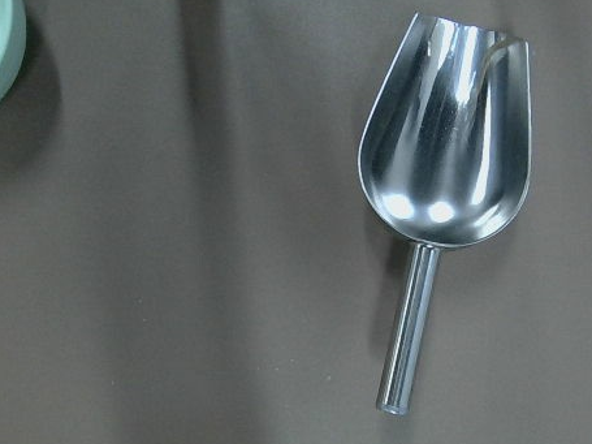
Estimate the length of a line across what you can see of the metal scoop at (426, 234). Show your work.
Real size ≈ 23.4 cm
Endpoints: (384, 410), (477, 28)
Size in the image = √((477 - 384)² + (410 - 28)²) = 393 px
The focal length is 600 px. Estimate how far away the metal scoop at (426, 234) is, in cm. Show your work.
Distance = focal length × real size / size in the image = 600 × 23.4 / 393 = 35.7 cm
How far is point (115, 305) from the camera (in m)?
0.373
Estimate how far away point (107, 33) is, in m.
0.368
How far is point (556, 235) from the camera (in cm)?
37.6
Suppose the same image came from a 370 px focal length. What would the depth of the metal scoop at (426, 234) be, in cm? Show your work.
Distance = focal length × real size / size in the image = 370 × 23.4 / 393 = 22.0 cm
